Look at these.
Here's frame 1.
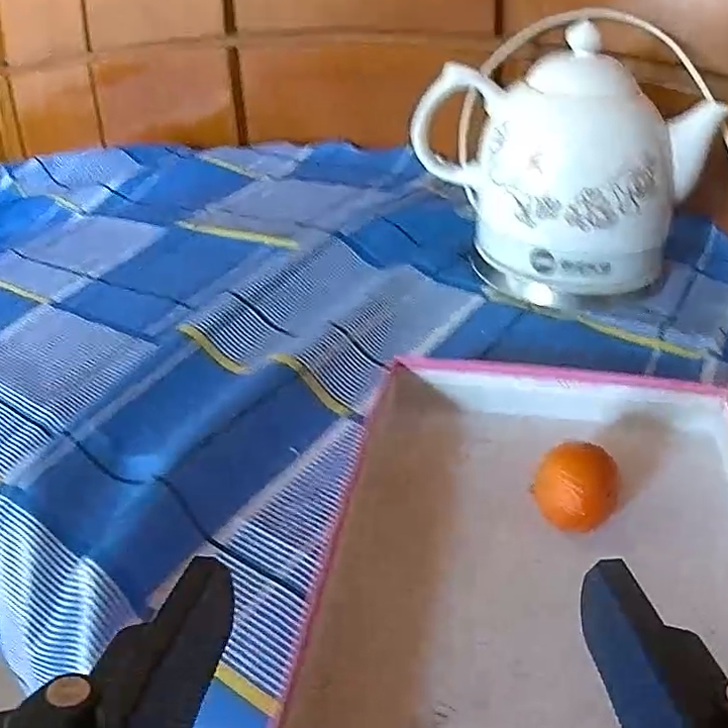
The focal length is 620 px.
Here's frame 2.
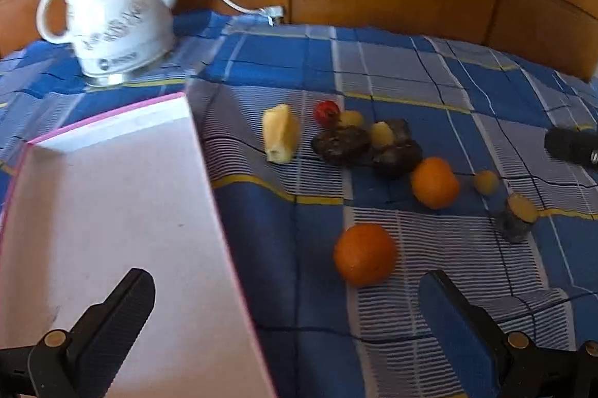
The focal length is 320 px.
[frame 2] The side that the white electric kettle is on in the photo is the left.
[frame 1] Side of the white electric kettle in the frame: right.
